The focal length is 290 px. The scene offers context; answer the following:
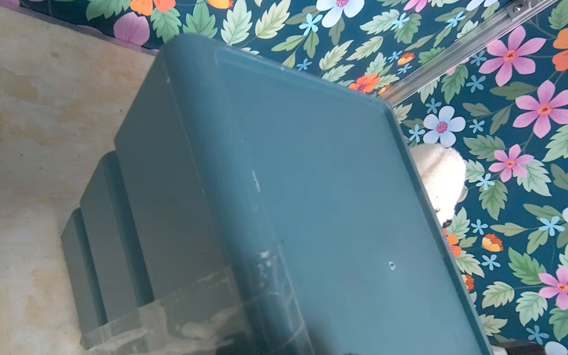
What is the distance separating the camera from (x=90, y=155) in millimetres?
273

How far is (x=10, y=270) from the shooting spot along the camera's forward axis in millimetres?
200

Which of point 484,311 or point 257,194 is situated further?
point 484,311

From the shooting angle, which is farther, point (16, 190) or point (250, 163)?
point (16, 190)

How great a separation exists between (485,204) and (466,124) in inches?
6.96

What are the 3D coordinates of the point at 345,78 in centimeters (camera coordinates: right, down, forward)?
(13.0, -19.4, 64.2)

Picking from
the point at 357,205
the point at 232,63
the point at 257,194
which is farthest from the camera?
the point at 357,205

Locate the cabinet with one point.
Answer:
(323, 195)

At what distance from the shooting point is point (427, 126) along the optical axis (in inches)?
29.11

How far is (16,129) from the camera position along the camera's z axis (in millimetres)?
243

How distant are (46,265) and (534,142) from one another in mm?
804

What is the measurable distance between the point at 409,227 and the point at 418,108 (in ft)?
2.148

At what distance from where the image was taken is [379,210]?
0.535 feet

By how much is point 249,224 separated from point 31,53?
0.327m

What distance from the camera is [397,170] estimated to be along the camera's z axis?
0.675 ft

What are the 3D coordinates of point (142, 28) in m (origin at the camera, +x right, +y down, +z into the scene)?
(-0.181, -0.176, 0.383)

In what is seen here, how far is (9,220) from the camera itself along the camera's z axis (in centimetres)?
21.2

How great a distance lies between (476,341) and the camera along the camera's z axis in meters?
0.190
